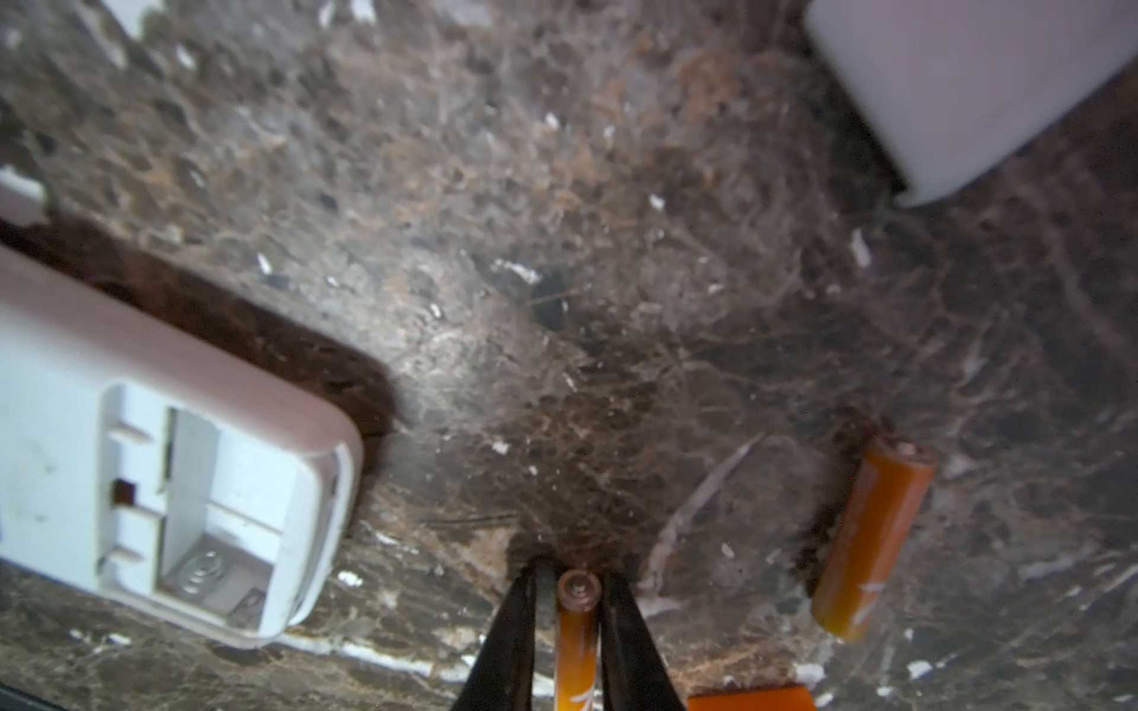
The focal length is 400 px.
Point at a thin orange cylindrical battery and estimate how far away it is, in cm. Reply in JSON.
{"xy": [898, 467], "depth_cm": 7.1}
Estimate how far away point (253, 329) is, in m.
0.075
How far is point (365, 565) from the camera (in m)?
0.095
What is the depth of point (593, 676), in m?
0.098
